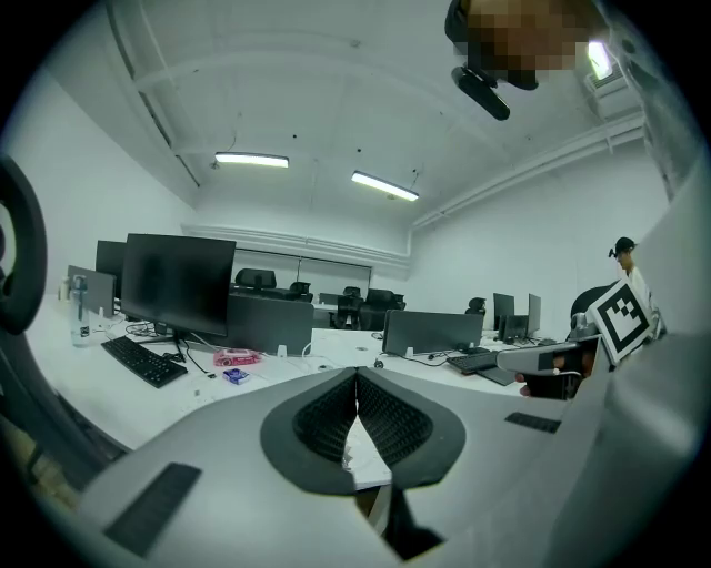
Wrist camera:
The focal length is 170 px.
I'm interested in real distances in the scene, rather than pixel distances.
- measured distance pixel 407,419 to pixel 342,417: 0.04 m.
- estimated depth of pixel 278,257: 3.62 m.
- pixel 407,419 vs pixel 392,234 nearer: Pixel 407,419.
